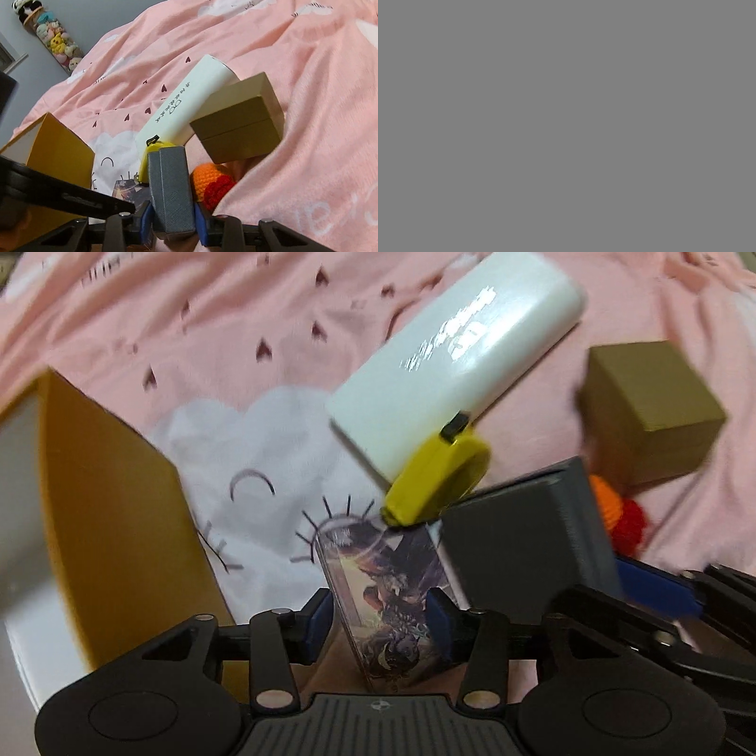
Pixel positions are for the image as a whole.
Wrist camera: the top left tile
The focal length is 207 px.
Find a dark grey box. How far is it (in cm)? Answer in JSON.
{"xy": [171, 190], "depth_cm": 13.6}
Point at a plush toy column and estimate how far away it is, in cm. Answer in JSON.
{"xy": [49, 33], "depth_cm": 146.6}
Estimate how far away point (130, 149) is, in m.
0.289
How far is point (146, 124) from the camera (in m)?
0.275
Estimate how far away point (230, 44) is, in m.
0.318
